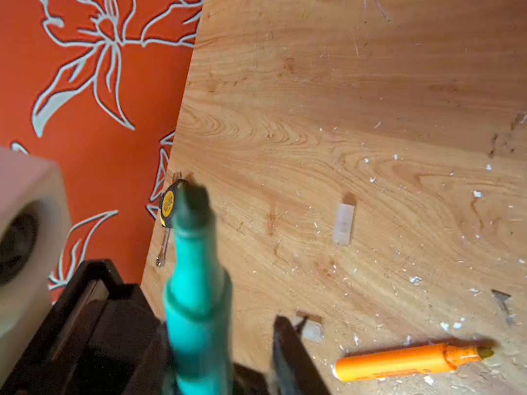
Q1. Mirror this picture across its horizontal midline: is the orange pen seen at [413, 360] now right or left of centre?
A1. right

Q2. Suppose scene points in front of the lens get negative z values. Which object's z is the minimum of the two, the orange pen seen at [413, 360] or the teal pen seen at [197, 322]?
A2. the orange pen

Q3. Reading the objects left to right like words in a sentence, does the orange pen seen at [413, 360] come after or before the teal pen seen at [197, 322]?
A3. after

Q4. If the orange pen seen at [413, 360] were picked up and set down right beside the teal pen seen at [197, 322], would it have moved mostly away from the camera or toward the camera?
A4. toward the camera

